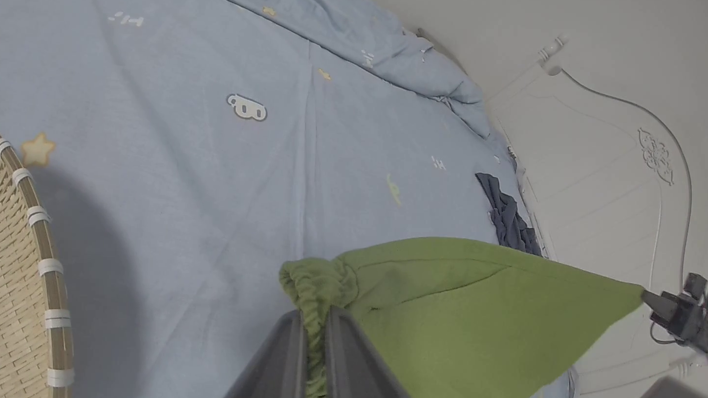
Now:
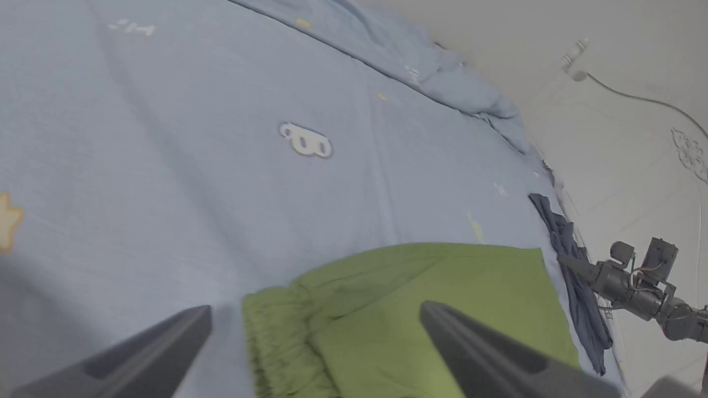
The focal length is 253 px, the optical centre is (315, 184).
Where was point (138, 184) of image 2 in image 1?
[128, 130]
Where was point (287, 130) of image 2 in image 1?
[233, 99]
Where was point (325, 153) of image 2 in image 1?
[260, 117]
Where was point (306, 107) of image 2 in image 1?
[253, 83]
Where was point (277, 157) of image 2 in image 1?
[222, 118]
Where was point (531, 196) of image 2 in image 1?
[479, 174]
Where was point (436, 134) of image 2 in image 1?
[376, 110]
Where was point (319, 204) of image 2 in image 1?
[246, 150]
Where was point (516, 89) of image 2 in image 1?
[493, 78]
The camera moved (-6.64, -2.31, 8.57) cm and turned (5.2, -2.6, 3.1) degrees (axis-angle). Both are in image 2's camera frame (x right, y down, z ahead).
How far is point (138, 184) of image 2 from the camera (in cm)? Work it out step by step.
Same point in image 1: (128, 130)
Lens distortion: too large to triangulate
Estimated depth ≈ 13.0 cm
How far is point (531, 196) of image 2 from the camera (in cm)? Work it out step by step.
Same point in image 1: (479, 174)
Lens distortion: too large to triangulate
Estimated depth ≈ 51.8 cm
